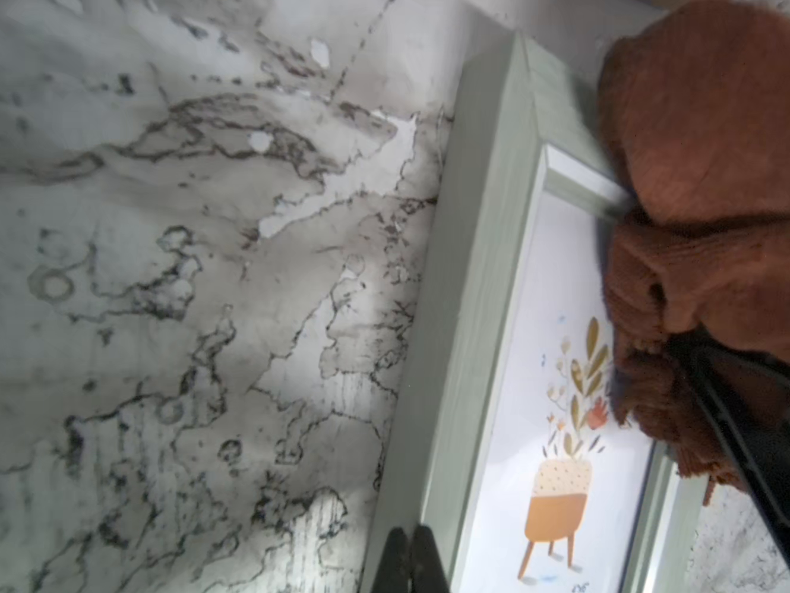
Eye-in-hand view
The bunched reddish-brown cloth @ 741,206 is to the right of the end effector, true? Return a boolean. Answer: True
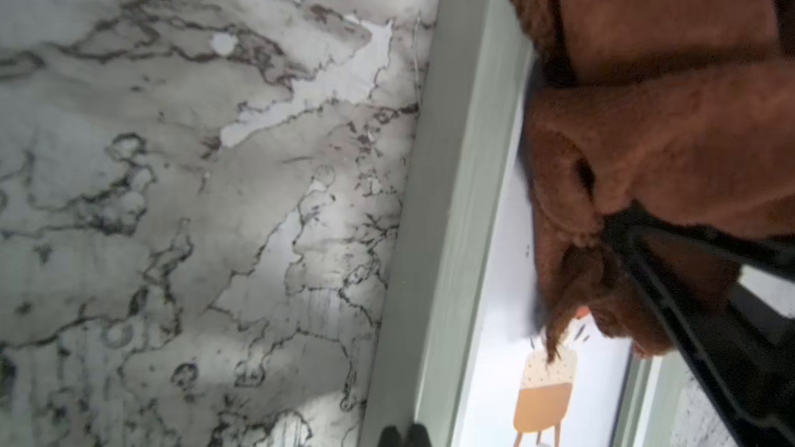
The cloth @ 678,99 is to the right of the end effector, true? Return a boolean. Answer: True
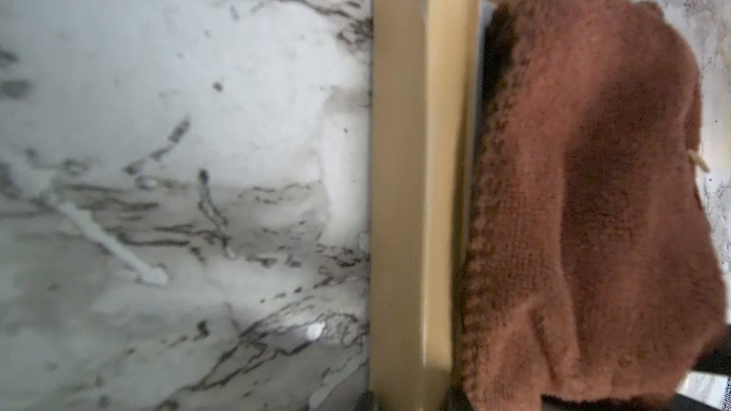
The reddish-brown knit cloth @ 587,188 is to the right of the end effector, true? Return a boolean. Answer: True
